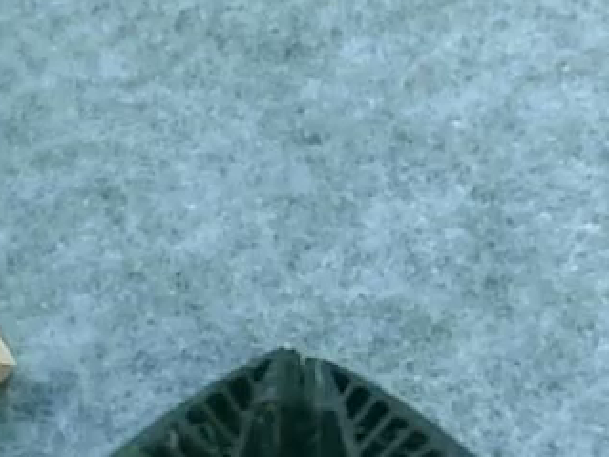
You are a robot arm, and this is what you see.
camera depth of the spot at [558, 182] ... 14.8 cm
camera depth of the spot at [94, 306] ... 15.3 cm
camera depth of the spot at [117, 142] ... 15.9 cm
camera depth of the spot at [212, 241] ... 15.2 cm
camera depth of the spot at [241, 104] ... 15.8 cm
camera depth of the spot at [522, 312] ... 14.4 cm
